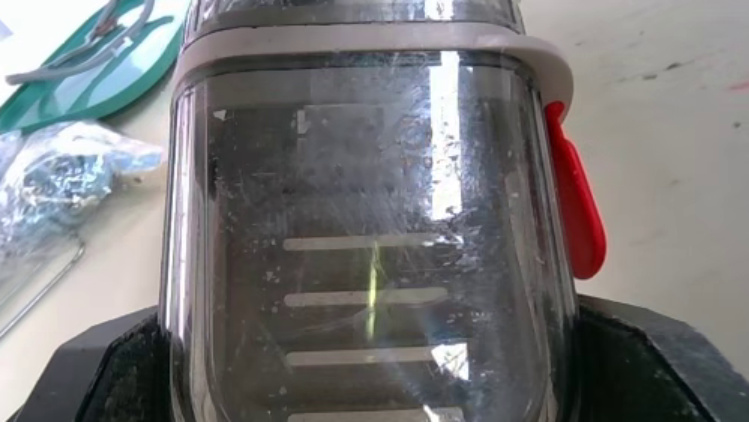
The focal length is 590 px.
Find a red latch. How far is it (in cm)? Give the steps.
Pixel: (574, 194)
Edge pixels: (560, 104), (593, 275)
Apparent size = √((593 - 560)² + (275 - 104)²) = 174 px
True size ≈ 3.1 cm
Distance = focal length · true size / apparent size = 590 · 3.1 / 174 = 10.5 cm
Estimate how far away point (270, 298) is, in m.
0.085
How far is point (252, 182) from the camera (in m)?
0.090
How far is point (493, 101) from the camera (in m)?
0.094
